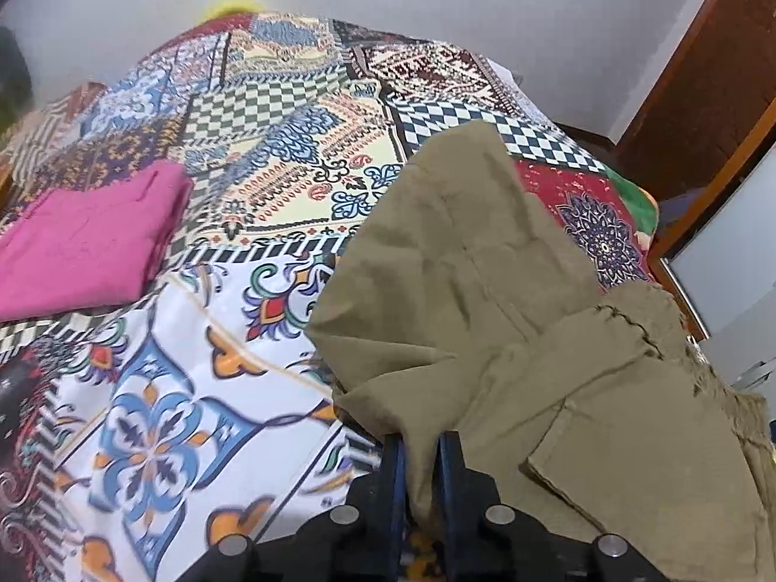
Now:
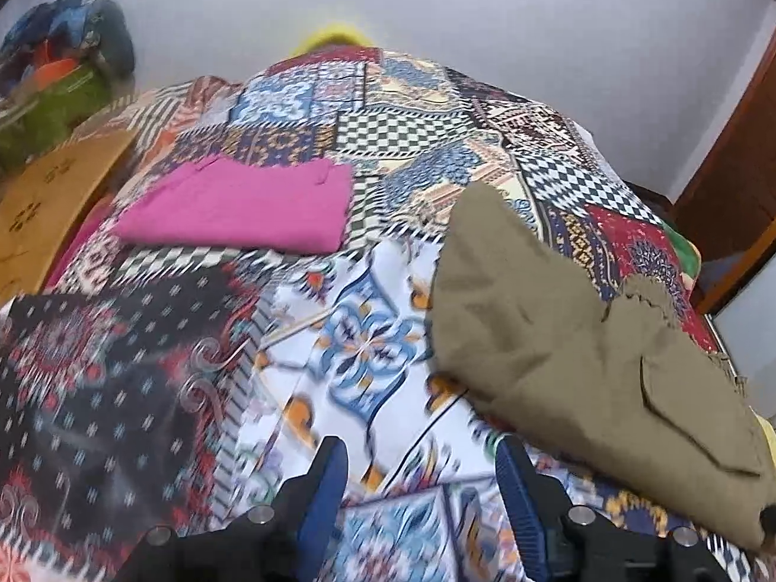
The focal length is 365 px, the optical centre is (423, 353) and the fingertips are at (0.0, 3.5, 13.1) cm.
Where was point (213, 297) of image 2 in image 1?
[13, 404]
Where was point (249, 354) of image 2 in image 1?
[48, 477]
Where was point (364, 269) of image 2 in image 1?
[145, 333]
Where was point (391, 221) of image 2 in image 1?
[192, 241]
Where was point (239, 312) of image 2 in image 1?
[27, 424]
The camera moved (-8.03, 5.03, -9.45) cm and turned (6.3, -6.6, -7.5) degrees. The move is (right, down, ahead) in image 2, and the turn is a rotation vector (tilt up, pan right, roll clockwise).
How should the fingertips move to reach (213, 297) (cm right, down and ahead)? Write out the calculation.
Same point in image 1: (13, 404)
Lens distortion: too large to triangulate
Depth by eye ~ 22.1 cm
Right of the camera ~ -14.6 cm
Down from the camera ~ -3.9 cm
From the fingertips = (right, down, depth) - fingertips = (-14.6, -3.9, 22.1) - (0.0, 3.5, 13.1) = (-14.6, -7.4, 9.0) cm
Between the fingers? no
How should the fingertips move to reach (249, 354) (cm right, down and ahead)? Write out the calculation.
Same point in image 1: (48, 477)
Lens distortion: too large to triangulate
Depth by eye ~ 21.1 cm
Right of the camera ~ -10.9 cm
Down from the camera ~ 0.1 cm
From the fingertips = (right, down, depth) - fingertips = (-10.9, 0.1, 21.1) - (0.0, 3.5, 13.1) = (-10.9, -3.4, 8.0) cm
Between the fingers? no
